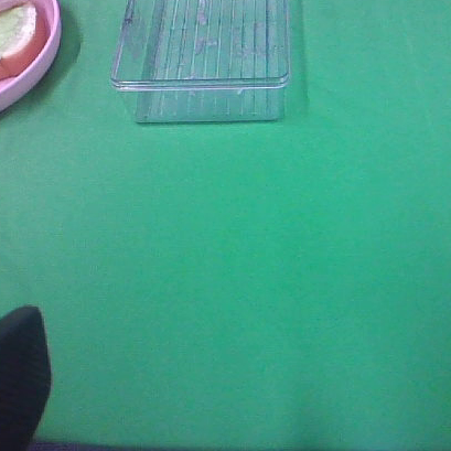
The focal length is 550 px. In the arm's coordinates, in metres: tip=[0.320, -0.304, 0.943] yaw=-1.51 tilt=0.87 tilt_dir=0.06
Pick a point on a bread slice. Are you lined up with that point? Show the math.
Bread slice: pixel (29, 44)
Going straight down, the gripper lands at: (237, 435)
Offset right in the picture ≈ -0.173 m
Offset up in the picture ≈ 0.303 m
Picture right, in the arm's axes = (cos(yaw), sin(yaw)) = (cos(-1.51), sin(-1.51)) = (0.061, -0.998)
Picture up, in the arm's axes = (-sin(yaw), cos(yaw)) = (0.998, 0.061)
Move = offset right × picture right + offset up × picture up = -0.173 × (0.061, -0.998) + 0.303 × (0.998, 0.061) = (0.292, 0.191) m
Goal = tip + move = (0.320, -0.304) + (0.292, 0.191) = (0.612, -0.113) m
Length of the move = √(0.292² + 0.191²) = 0.349 m
Lined up (within 0.02 m)? 0.349 ≥ 0.02, so no
